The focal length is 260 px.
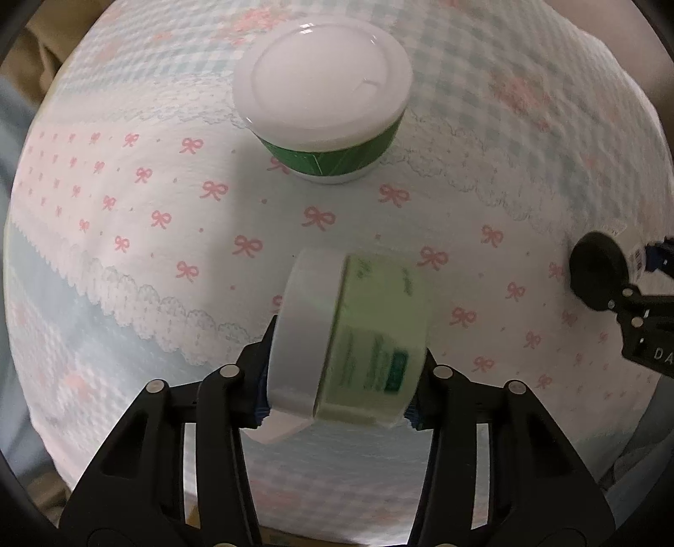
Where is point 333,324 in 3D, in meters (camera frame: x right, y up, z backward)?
(-0.001, -0.018, -0.071)

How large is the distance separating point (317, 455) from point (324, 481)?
2.8 cm

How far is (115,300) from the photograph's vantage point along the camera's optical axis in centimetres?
12.5

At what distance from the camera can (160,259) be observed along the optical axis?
12.4 centimetres

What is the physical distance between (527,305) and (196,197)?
0.636ft

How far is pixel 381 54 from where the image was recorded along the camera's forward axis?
74mm

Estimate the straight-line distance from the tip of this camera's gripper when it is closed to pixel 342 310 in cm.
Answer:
6.1

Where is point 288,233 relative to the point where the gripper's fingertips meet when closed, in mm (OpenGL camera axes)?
(-23, 48, 8)

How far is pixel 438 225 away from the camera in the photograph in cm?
12.0

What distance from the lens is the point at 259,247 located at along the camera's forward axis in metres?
0.122

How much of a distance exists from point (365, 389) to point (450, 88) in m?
0.157

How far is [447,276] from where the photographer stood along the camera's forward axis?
121 millimetres

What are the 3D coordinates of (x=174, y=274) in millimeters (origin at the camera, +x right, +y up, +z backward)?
(-90, -7, -124)

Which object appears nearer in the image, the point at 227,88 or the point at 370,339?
the point at 370,339

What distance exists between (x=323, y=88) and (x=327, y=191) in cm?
5.4

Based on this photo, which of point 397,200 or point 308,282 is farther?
point 397,200

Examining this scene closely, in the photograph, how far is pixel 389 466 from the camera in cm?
12.3

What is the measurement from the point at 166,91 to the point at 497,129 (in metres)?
0.214

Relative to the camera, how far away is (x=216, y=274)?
0.123 m

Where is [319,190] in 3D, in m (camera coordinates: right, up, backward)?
(-0.008, 0.034, -0.121)

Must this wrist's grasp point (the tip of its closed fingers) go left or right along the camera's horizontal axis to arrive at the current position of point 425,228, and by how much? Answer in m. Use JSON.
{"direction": "right", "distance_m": 0.043}

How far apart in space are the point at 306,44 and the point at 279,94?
0.027 m

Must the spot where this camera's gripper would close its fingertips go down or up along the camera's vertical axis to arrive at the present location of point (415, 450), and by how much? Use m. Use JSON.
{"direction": "down", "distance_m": 0.080}

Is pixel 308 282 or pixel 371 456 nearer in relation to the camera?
pixel 308 282

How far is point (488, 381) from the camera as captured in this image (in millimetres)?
120
